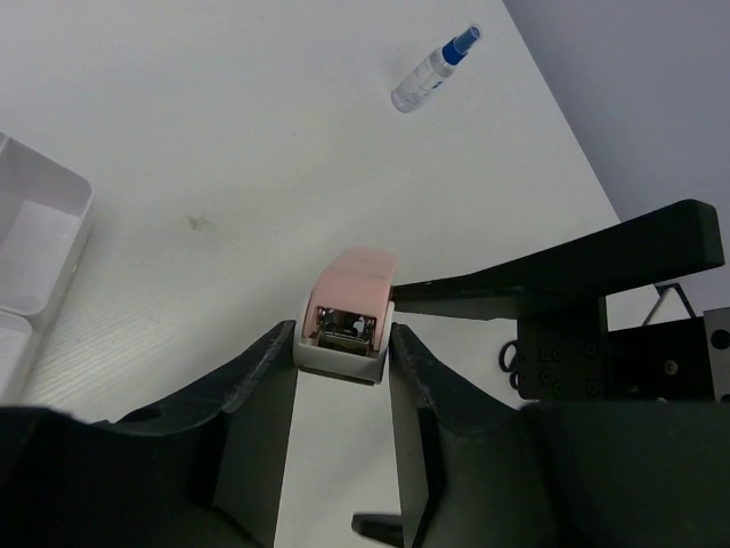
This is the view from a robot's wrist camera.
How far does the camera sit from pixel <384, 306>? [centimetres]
about 13.1 cm
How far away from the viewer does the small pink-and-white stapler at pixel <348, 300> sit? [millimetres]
about 130 mm
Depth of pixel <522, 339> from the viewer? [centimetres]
about 21.4 cm
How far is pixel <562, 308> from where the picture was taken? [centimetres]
about 18.6 cm
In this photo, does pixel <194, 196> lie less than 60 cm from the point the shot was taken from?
yes
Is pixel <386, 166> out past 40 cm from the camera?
yes
